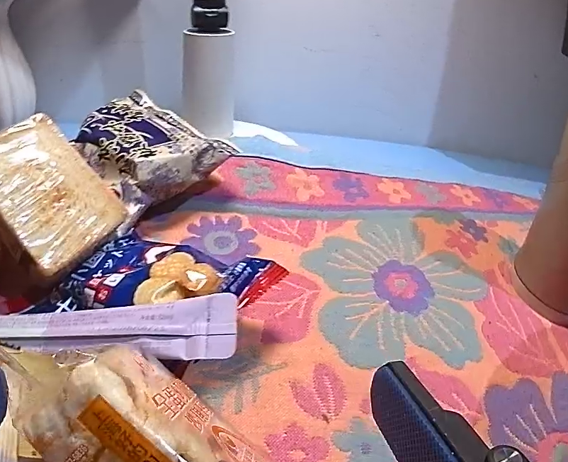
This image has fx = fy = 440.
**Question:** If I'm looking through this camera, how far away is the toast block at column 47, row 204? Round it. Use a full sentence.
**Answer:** The camera sees the toast block at column 47, row 204 at a depth of 7 inches.

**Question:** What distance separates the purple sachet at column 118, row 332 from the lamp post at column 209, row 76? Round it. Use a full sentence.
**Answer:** Measured in 3D, the distance from the purple sachet at column 118, row 332 to the lamp post at column 209, row 76 is 11 inches.

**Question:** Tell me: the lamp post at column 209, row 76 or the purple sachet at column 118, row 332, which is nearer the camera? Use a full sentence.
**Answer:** Between the lamp post at column 209, row 76 and the purple sachet at column 118, row 332, the one more in the foreground is the purple sachet.

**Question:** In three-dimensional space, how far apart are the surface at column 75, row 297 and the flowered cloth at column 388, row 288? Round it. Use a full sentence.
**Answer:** The Euclidean distance from the surface at column 75, row 297 to the flowered cloth at column 388, row 288 measures 7 inches.

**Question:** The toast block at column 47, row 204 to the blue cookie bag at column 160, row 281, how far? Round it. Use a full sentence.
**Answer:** Between the toast block at column 47, row 204 and the blue cookie bag at column 160, row 281, the distance is 3 inches.

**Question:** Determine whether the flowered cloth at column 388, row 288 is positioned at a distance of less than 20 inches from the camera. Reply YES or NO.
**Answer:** YES

